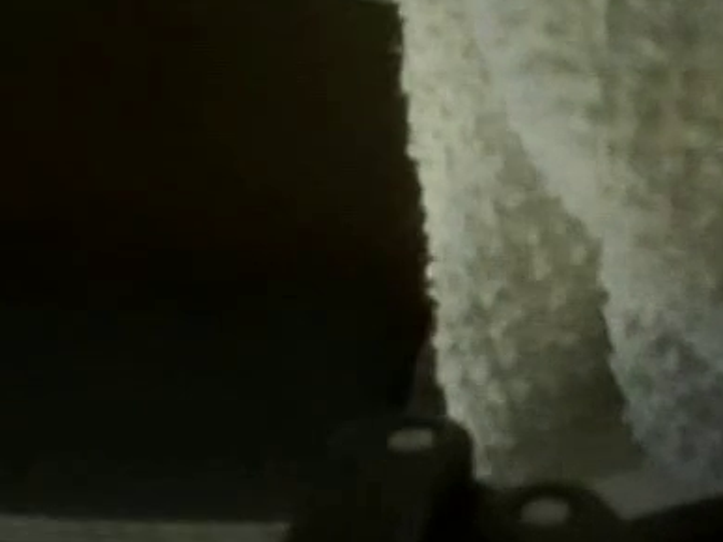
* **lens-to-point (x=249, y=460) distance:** 102cm
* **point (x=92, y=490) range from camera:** 103cm
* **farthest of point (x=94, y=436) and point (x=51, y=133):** point (x=94, y=436)
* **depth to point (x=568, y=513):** 12cm
